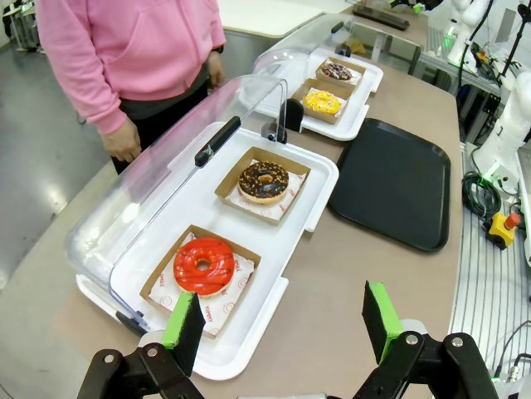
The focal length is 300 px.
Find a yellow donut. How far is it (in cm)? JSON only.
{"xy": [321, 101], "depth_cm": 71.1}
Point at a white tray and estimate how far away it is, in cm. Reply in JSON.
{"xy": [345, 130], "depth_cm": 69.0}
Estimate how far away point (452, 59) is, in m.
1.324
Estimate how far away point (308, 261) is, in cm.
48.7
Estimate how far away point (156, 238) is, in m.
0.485
